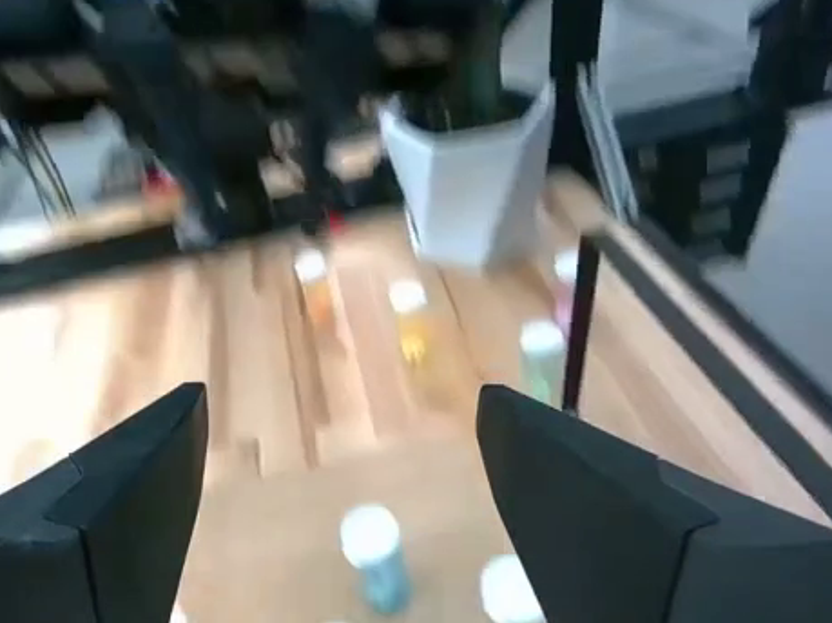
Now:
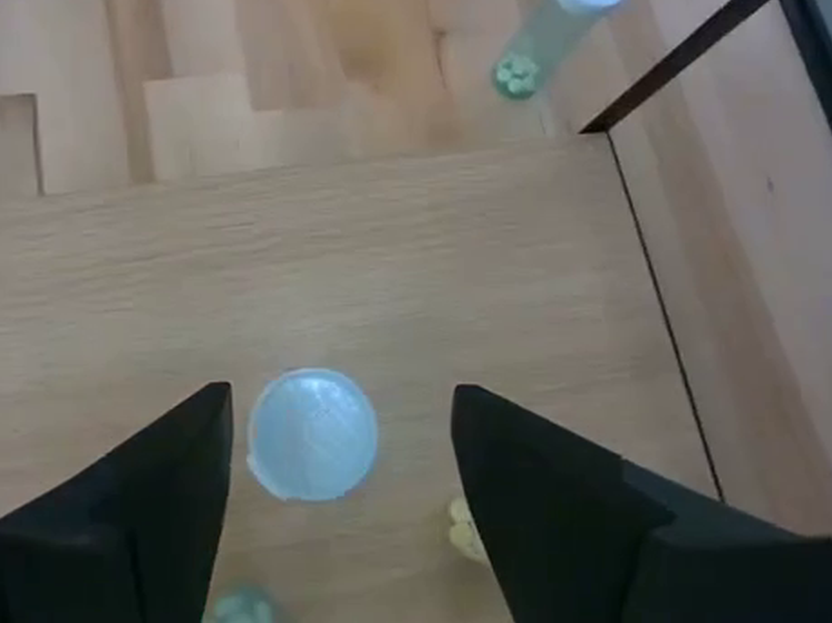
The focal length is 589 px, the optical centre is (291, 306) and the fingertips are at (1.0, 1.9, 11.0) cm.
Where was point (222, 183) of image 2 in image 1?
[355, 462]
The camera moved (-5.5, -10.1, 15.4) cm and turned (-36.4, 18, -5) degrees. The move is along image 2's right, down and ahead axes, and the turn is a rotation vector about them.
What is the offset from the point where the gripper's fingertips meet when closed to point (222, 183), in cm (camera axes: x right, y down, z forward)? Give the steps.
In image 1: (355, 462)
Lens distortion: small
With the camera's turn undone = (355, 462) rotated by (36.4, -18, 5) degrees = (163, 66)
Shift in y = 66 - 183 = -117 px
Pixels from centre = 66 - 306 = -240 px
Depth = (focal length * move down - pixels from centre * move ahead) / shift = (589 * (-10.1) - (-240) * 15.4) / (-117) = (-5948.9 - (-3696)) / (-117) = -2252.9 / (-117) = 19.3 cm
Right of the camera = (x - centre x) * depth / focal length = (222 - 291) * 19.3 / 589 = -2.3 cm
Down from the camera = (y - centre y) * depth / focal length = (183 - 306) * 19.3 / 589 = -4.0 cm
Offset = (right, down, depth) - fingertips = (-2.3, -4.0, 19.3) - (1.0, 1.9, 11.0) = (-3.3, -5.9, 8.3) cm
Between the fingers? no
